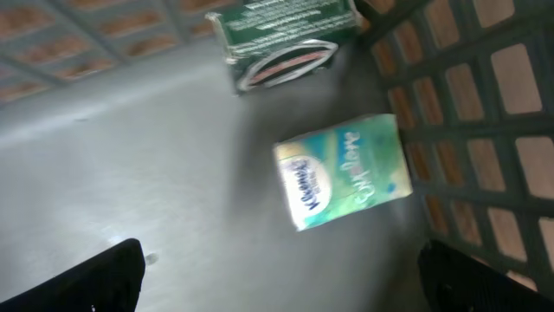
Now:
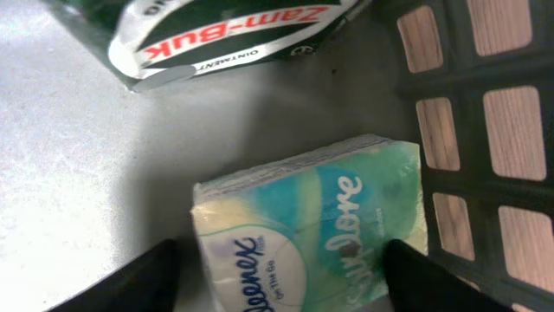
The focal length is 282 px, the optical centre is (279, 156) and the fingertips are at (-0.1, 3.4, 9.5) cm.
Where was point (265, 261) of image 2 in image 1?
[309, 173]
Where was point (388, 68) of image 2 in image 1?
[370, 74]
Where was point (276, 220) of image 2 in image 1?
[314, 153]
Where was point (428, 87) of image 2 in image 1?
[391, 82]
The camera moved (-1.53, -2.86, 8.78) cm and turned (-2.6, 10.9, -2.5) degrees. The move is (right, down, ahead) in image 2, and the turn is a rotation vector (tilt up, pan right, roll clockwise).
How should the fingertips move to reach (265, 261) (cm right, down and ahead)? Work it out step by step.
Match in image 1: (309, 173)
Lens distortion: small
With the camera's turn undone = (309, 173) rotated by (2.6, -10.9, 2.5) degrees = (255, 160)
Shift in y = 160 - 261 = -101 px
Pixels from centre = 160 - 156 = 4 px
Depth = (focal length * move down - pixels from centre * move ahead) / shift = (282 * (-2.86) - 4 * 8.78) / (-101) = (-806.52 - 35.12) / (-101) = -841.64 / (-101) = 8.3 cm
Right of the camera = (x - centre x) * depth / focal length = (265 - 279) * 8.3 / 282 = -0.4 cm
Down from the camera = (y - centre y) * depth / focal length = (261 - 156) * 8.3 / 282 = 3.1 cm
From the fingertips = (right, down, depth) - fingertips = (-0.4, 3.1, 8.3) - (-0.1, 3.4, 9.5) = (-0.3, -0.3, -1.2) cm
If I closed now, would that point be between the fingertips? yes
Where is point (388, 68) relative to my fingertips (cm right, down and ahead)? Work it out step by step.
Match in image 1: (370, 74)
Lens distortion: small
With the camera's turn undone = (370, 74) rotated by (2.6, -10.9, 2.5) degrees = (318, 67)
Shift in x = 318 - 388 = -70 px
Pixels from centre = 318 - 279 = 39 px
Depth = (focal length * move right - pixels from centre * move ahead) / shift = (282 * (-1.53) - 39 * 8.78) / (-70) = (-431.46 - 342.42) / (-70) = -773.88 / (-70) = 11.1 cm
Right of the camera = (x - centre x) * depth / focal length = (388 - 279) * 11.1 / 282 = 4.3 cm
Down from the camera = (y - centre y) * depth / focal length = (68 - 156) * 11.1 / 282 = -3.5 cm
From the fingertips = (right, down, depth) - fingertips = (4.3, -3.5, 11.1) - (-0.1, 3.4, 9.5) = (4.4, -6.9, 1.6) cm
If I closed now, would that point be between the fingertips? no
